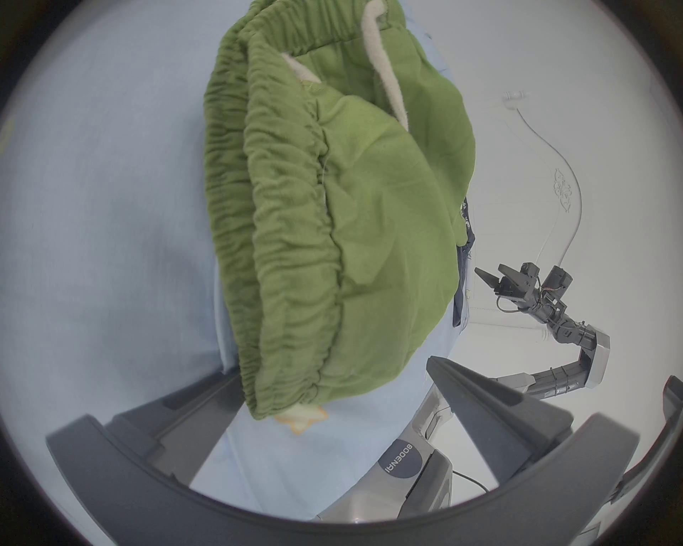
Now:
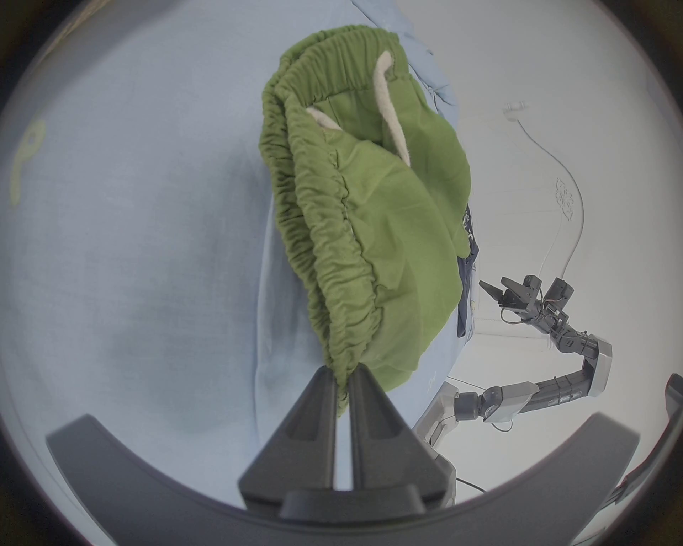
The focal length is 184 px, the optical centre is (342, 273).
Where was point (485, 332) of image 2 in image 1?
[479, 321]
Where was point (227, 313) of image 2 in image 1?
[177, 312]
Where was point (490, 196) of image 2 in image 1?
[486, 183]
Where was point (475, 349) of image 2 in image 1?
[470, 338]
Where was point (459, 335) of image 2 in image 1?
[454, 324]
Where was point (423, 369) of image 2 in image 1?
[417, 362]
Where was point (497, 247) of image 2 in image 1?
[493, 236]
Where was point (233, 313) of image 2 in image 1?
[184, 311]
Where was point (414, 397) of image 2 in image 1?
[409, 391]
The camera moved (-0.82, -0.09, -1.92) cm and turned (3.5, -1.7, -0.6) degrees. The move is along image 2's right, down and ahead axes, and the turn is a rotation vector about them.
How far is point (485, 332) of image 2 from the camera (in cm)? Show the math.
Match in image 1: (479, 321)
Lens distortion: too large to triangulate
Estimated depth ≈ 75.0 cm
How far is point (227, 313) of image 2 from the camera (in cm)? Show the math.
Match in image 1: (177, 312)
Lens distortion: too large to triangulate
Estimated depth ≈ 7.2 cm
